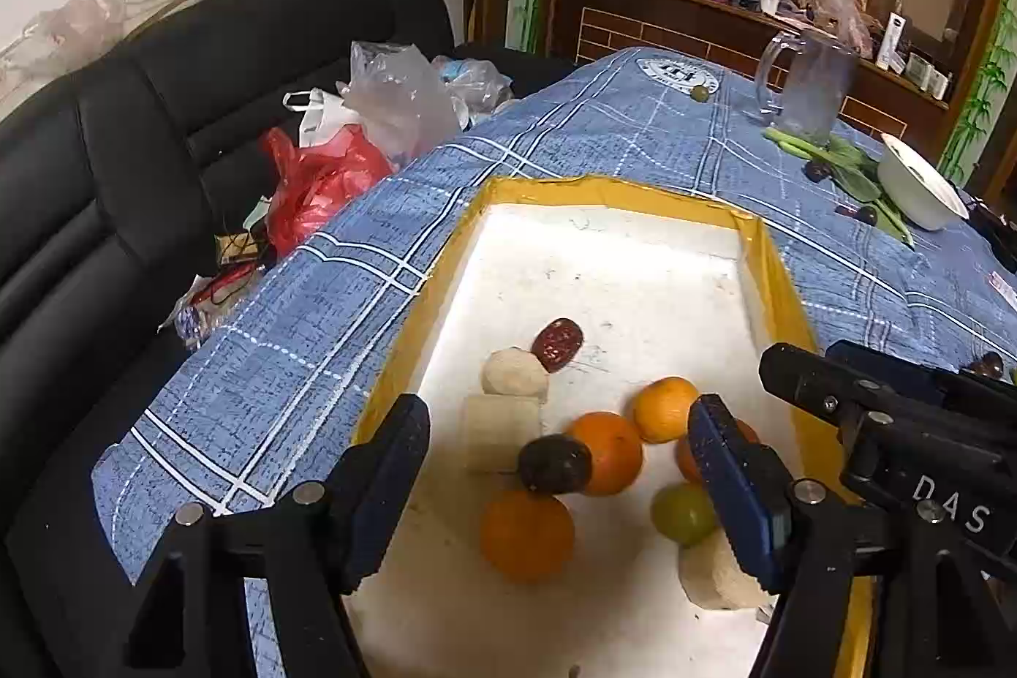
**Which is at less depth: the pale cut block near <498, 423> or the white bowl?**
the pale cut block

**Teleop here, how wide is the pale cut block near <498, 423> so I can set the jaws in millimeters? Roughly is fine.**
approximately 30 mm

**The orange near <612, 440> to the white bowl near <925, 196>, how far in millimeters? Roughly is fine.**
approximately 455 mm

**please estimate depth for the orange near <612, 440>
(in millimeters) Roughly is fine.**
approximately 169 mm

